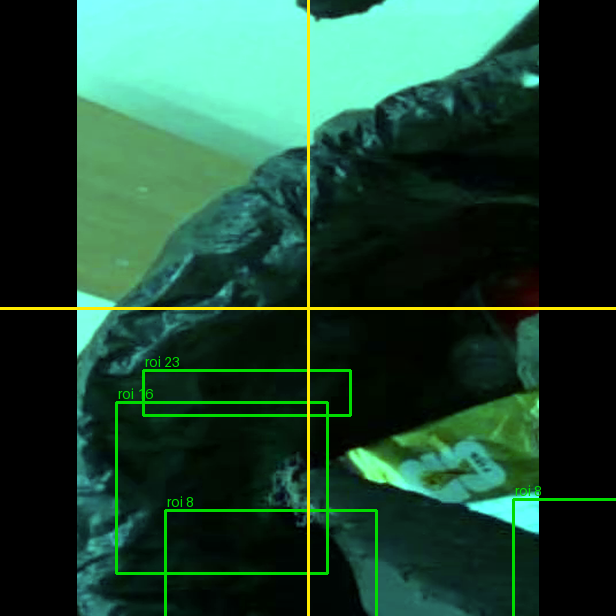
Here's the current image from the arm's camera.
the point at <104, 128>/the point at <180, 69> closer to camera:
The point at <104, 128>
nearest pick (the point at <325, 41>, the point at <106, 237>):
The point at <106, 237>
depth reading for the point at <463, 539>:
8.7 centimeters
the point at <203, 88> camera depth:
73.9 centimeters
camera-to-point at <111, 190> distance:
51.2 centimeters
